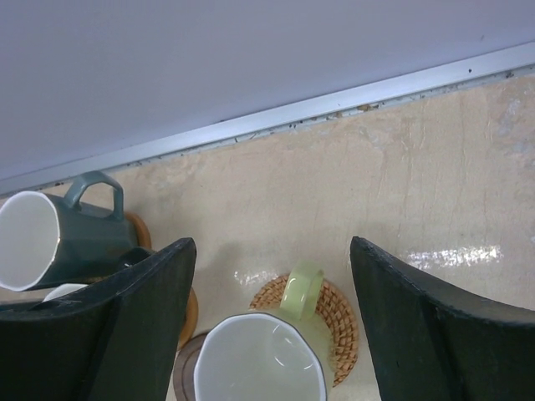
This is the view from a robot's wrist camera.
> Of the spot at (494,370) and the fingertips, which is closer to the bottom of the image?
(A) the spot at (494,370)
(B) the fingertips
(A) the spot at (494,370)
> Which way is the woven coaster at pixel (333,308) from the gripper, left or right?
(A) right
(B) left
(A) right
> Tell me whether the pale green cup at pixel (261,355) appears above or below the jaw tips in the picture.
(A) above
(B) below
(B) below
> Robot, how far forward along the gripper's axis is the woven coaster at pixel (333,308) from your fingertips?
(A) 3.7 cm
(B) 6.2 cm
(A) 3.7 cm
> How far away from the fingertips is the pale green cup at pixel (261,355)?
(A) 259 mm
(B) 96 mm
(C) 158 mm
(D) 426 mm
(C) 158 mm
